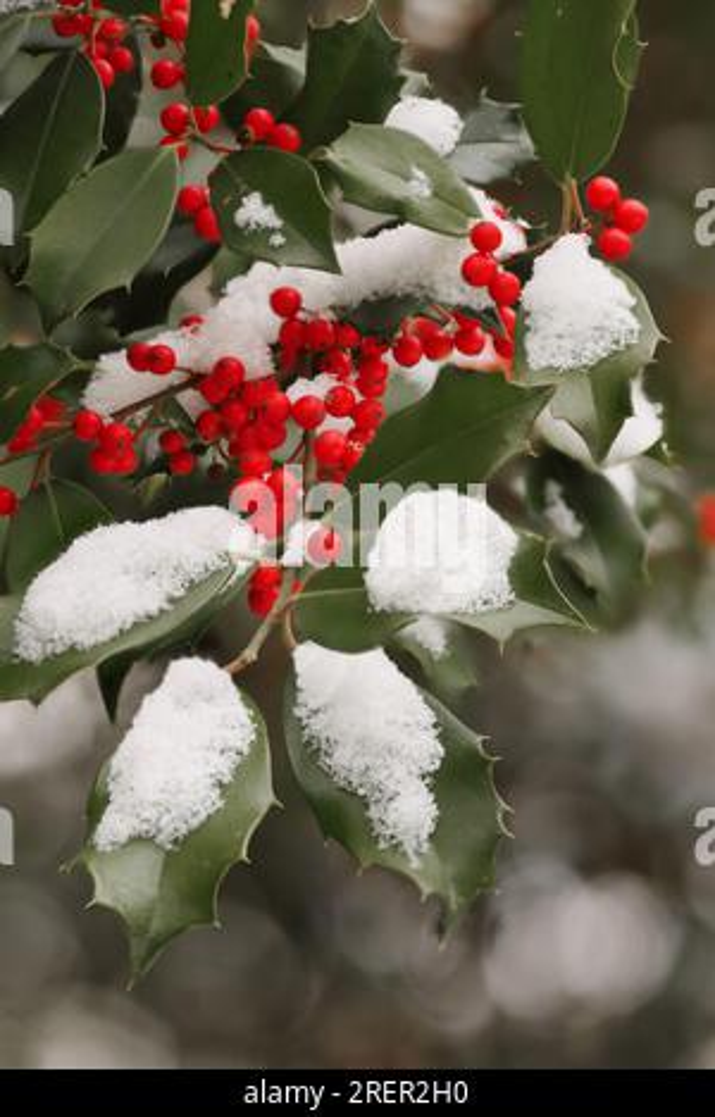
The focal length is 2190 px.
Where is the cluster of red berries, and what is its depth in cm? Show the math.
Location: (616, 217)
Endpoints: (604, 177), (625, 258)
Span in pixels = sqrt((625 - 604)^2 + (258 - 177)^2) = 84 px
True span ≈ 2.2 cm
Depth = focal length * true span / span in pixels = 2190 * 2.2 / 84 = 57.4 cm
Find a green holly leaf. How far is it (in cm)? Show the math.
Location: (184, 868)
Endpoints: (122, 920), (270, 763)
Span in pixels = sqrt((270 - 122)^2 + (920 - 763)^2) = 216 px
True span ≈ 4.8 cm
Depth = focal length * true span / span in pixels = 2190 * 4.8 / 216 = 48.7 cm
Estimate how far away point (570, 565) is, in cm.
72.9
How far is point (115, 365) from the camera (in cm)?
58.6
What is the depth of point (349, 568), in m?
0.511
